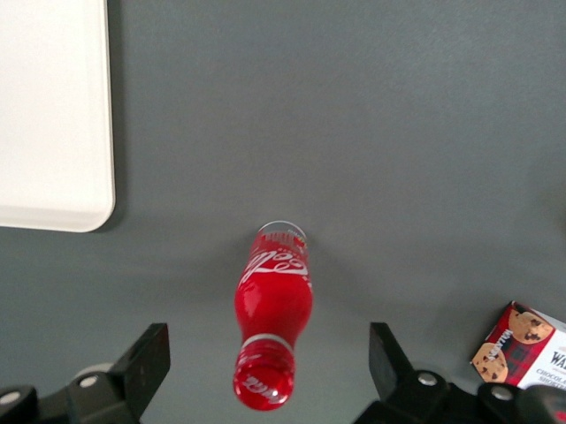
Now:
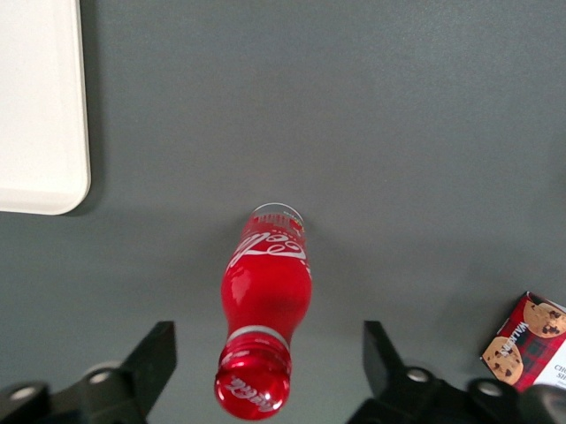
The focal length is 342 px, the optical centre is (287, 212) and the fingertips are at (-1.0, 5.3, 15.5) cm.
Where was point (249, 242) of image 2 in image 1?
[258, 260]
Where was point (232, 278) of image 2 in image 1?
[244, 292]
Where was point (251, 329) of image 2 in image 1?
[261, 337]
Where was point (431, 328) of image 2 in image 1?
[424, 334]
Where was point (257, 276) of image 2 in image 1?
[266, 290]
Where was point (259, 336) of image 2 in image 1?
[268, 342]
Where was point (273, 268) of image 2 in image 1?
[279, 284]
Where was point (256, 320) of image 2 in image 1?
[266, 329]
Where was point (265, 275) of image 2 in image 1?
[273, 290]
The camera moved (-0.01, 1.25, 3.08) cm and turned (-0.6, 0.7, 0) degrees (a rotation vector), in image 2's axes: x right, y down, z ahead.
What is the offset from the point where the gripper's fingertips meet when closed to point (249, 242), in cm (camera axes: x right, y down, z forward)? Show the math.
In image 1: (258, 260)
Lens distortion: small
Corrected for the turn = (258, 260) rotated by (0.6, -0.7, 0) degrees = (254, 256)
Shift in y = 256 - 242 = 14 px
Pixels from centre = 256 - 212 = 44 px
Depth = (focal length × move down - pixels from centre × move ahead) / shift = (342 × 1.25 - 44 × 3.08) / 14 = (427.5 - 135.52) / 14 = 291.98 / 14 = 20.9 cm
Right of the camera = (x - centre x) × depth / focal length = (249 - 287) × 20.9 / 342 = -2.3 cm
Down from the camera = (y - centre y) × depth / focal length = (242 - 212) × 20.9 / 342 = 1.8 cm
From the fingertips = (right, down, depth) - fingertips = (-2.3, 1.8, 20.9) - (-1.0, 5.3, 15.5) = (-1.3, -3.5, 5.4) cm
Between the fingers? no
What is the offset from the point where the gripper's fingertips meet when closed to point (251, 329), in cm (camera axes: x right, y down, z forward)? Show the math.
In image 1: (261, 337)
Lens distortion: small
Corrected for the turn = (261, 337) rotated by (0.6, -0.7, 0) degrees = (257, 333)
Shift in x = 257 - 251 = 6 px, too small to triangulate
Estimated depth ≈ 14.0 cm
Right of the camera = (x - centre x) × depth / focal length = (251 - 287) × 14.0 / 342 = -1.5 cm
Down from the camera = (y - centre y) × depth / focal length = (329 - 212) × 14.0 / 342 = 4.8 cm
From the fingertips = (right, down, depth) - fingertips = (-1.5, 4.8, 14.0) - (-1.0, 5.3, 15.5) = (-0.5, -0.5, -1.5) cm
Between the fingers? yes
